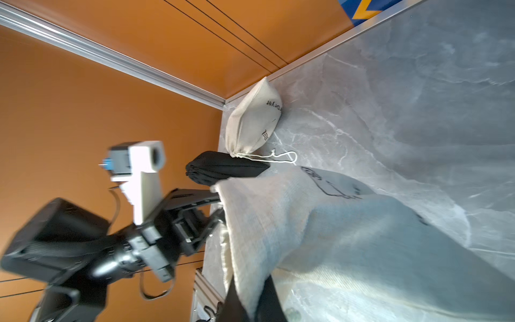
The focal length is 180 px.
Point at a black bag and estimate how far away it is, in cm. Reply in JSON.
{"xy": [213, 167], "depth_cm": 49.0}
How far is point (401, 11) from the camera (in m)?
0.344
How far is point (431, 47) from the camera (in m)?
0.298
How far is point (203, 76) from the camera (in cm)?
71.9
